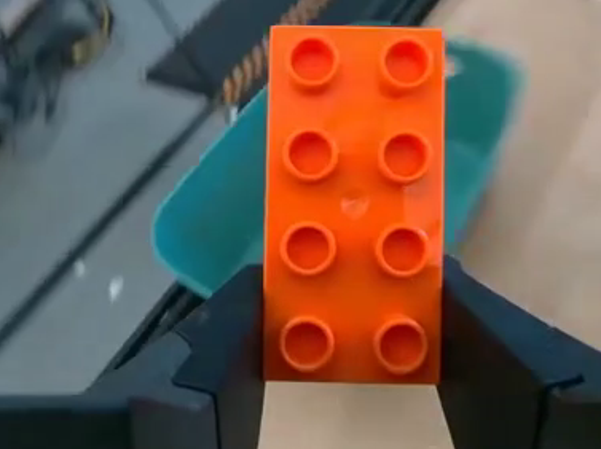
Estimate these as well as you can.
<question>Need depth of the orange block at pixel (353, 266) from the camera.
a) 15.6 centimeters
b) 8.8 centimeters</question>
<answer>b) 8.8 centimeters</answer>
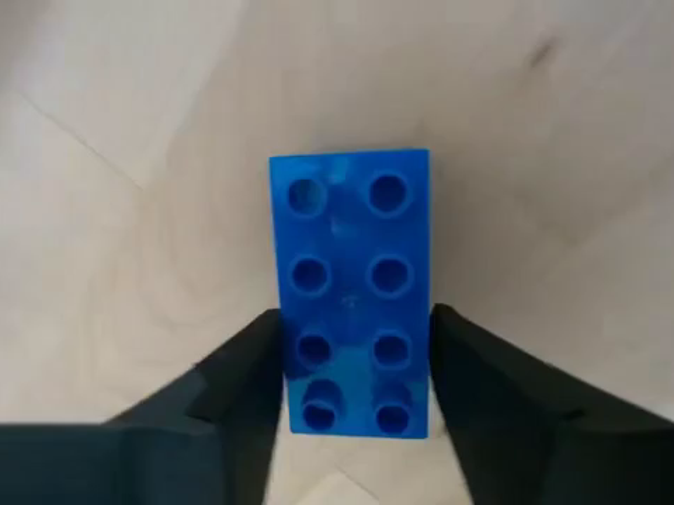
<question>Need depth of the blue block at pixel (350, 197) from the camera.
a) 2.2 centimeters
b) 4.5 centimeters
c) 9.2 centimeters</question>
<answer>c) 9.2 centimeters</answer>
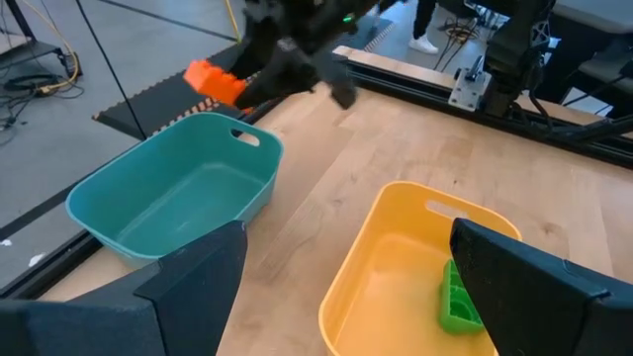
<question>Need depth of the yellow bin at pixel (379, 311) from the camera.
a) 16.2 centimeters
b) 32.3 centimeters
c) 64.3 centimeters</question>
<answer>b) 32.3 centimeters</answer>
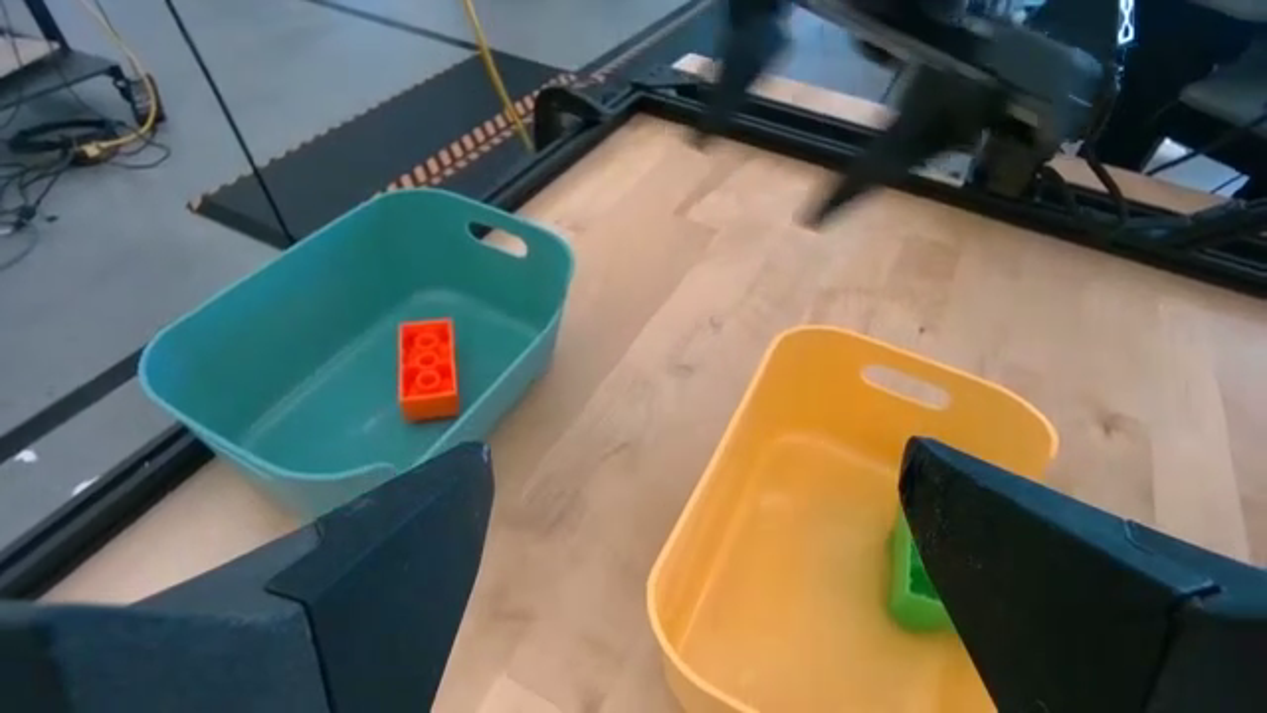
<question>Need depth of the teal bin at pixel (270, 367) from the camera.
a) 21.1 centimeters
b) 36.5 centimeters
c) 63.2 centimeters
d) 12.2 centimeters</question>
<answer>b) 36.5 centimeters</answer>
